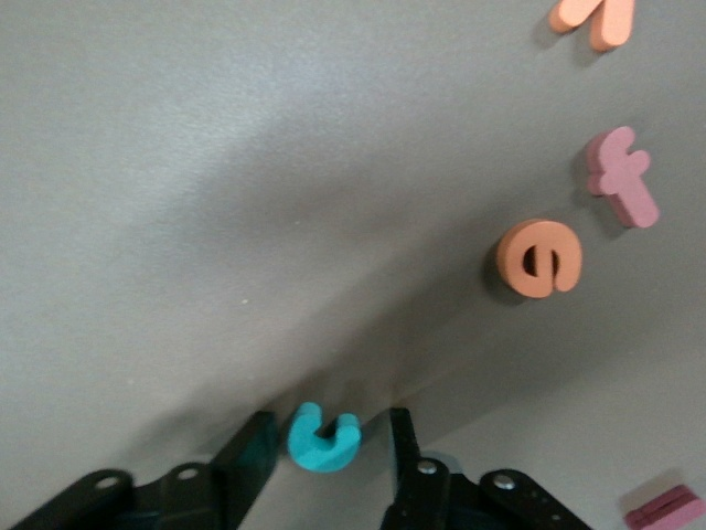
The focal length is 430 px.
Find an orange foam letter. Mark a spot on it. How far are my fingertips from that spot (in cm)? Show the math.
Where the fingertips would meet: at (329, 431), depth ≈ 16.4 cm
Orange foam letter: at (553, 264), depth ≈ 14.1 cm
Forward = object depth - fingertip depth = 14.1 - 16.4 = -2.3 cm
Right of the fingertips ≈ 7.6 cm
Down from the fingertips ≈ -6.4 cm
Distance = sqrt(forward^2 + right^2 + down^2) = sqrt((-2.3)^2 + 7.6^2 + (-6.4)^2) = 10.2 cm
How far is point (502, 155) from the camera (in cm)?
13.6
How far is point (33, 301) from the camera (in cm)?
13.7
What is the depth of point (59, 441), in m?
0.148
